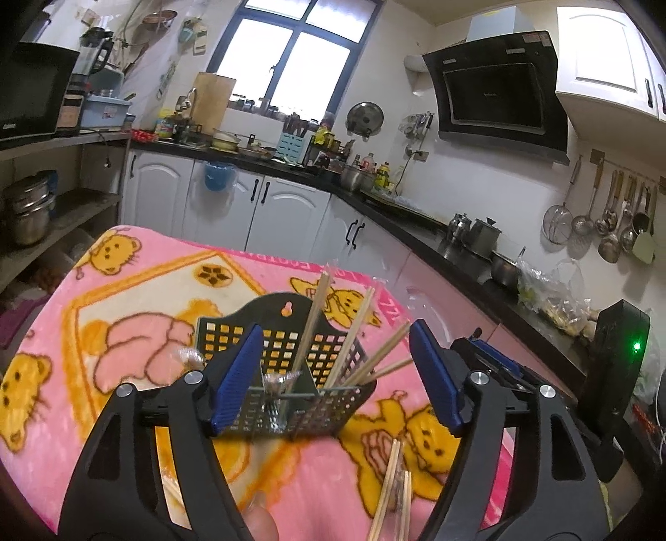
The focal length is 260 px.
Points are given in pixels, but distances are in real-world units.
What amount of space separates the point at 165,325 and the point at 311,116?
6.351 feet

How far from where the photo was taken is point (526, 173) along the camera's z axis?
35.30 inches

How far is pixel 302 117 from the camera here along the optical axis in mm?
1766

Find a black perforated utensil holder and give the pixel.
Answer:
(287, 374)

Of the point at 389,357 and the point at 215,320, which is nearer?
the point at 215,320

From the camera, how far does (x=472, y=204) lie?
1201mm

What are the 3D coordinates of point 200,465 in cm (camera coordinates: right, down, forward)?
(-3.2, 4.9, 4.2)

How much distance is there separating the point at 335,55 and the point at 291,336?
227.0cm

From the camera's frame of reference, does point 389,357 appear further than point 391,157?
No

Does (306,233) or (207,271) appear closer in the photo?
(207,271)

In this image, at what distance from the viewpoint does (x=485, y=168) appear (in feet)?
3.723

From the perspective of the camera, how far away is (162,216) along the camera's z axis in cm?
122.0

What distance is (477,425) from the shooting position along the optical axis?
0.052 meters

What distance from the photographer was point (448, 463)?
25.5cm

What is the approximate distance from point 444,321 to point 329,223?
0.975 m

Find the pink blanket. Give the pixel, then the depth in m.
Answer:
(137, 291), 0.361 m

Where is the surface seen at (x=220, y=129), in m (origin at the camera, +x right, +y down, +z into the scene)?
(-0.809, -0.984, 1.542)

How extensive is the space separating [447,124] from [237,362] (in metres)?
1.658

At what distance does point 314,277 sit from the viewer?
670 mm
